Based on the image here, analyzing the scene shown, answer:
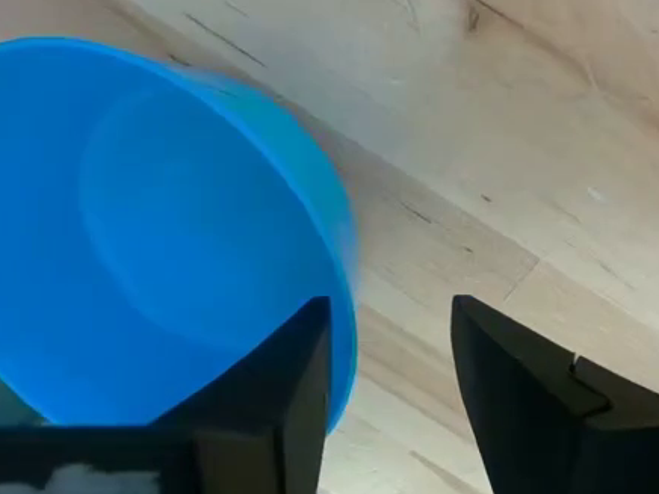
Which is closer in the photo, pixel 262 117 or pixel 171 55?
pixel 262 117

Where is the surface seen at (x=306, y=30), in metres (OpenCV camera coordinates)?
(-0.006, -0.055, 0.125)

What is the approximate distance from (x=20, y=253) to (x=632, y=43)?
0.175 metres

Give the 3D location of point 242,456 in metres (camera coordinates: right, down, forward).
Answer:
(-0.008, 0.018, 0.044)

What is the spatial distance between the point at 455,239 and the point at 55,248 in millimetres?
127

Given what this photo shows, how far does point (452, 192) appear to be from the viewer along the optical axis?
0.131 m

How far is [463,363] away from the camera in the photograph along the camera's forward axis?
96 millimetres

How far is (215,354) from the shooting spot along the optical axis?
0.571ft

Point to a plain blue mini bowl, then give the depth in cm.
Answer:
(117, 257), 17.4 cm

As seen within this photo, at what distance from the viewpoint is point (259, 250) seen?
6.10 inches

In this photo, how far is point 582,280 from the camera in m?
0.130

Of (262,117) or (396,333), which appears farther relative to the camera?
(396,333)

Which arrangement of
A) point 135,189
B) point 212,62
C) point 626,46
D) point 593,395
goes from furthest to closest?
point 135,189, point 212,62, point 626,46, point 593,395

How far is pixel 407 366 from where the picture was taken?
161 mm

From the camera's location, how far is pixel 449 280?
143mm

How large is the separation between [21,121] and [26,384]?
0.076 metres

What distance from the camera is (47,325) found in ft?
0.520

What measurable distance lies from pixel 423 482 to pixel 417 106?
5.43 inches
